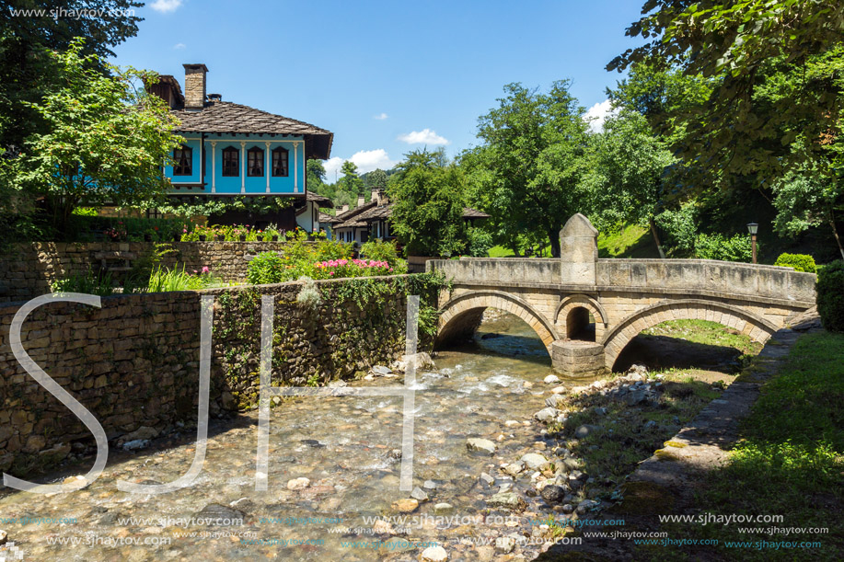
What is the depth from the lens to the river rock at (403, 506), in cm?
684.4
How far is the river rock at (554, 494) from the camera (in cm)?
681.6
